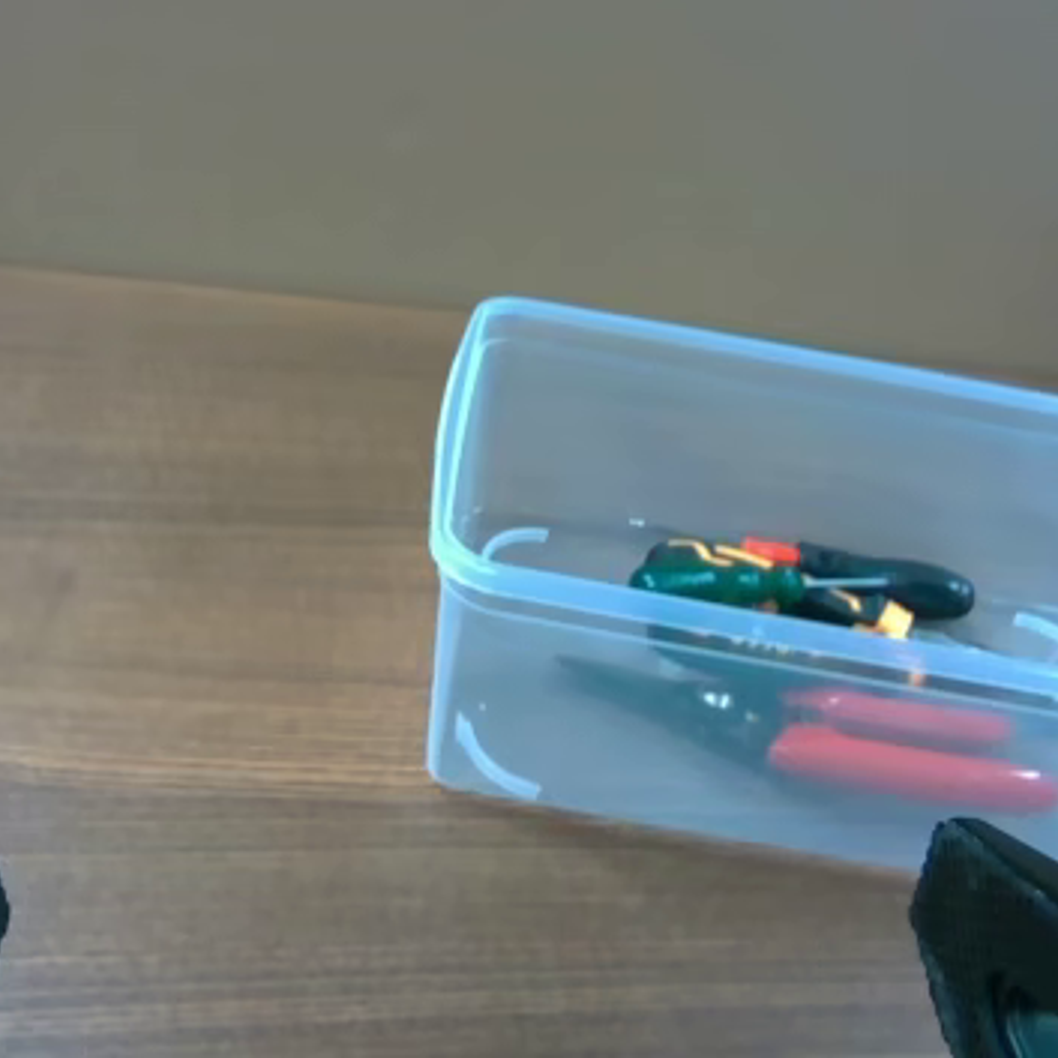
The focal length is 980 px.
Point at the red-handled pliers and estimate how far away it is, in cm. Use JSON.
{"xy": [828, 732], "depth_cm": 27.0}
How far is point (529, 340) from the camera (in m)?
0.38
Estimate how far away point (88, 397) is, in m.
0.47
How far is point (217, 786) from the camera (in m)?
0.29
